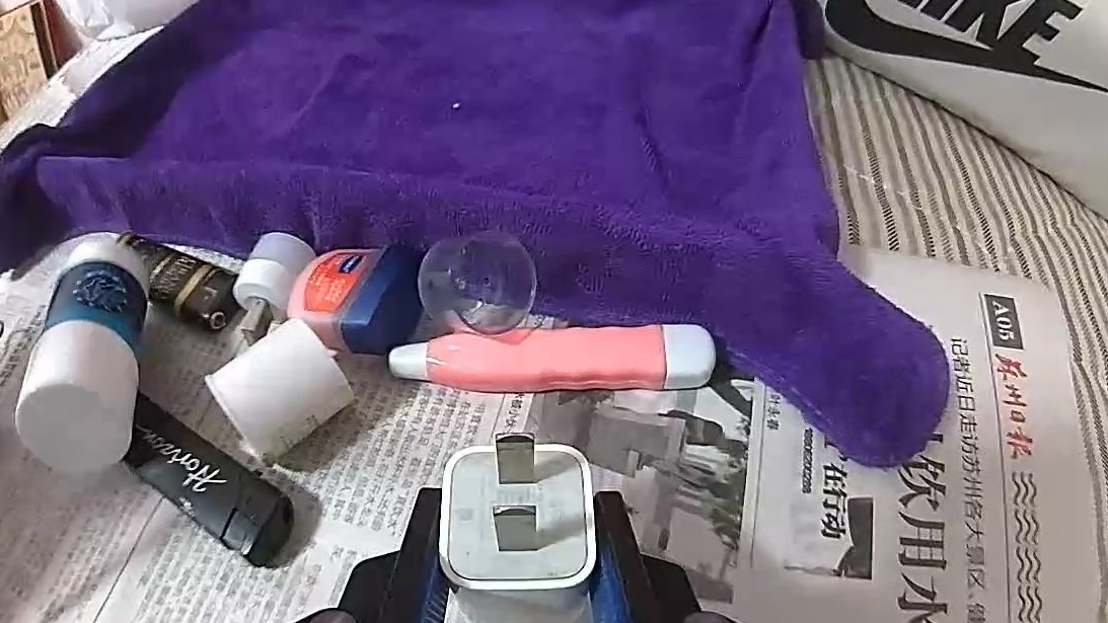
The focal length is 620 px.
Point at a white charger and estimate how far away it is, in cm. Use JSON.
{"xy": [515, 503], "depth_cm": 10.5}
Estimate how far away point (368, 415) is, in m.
0.171
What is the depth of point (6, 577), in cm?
14.0
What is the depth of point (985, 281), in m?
0.171
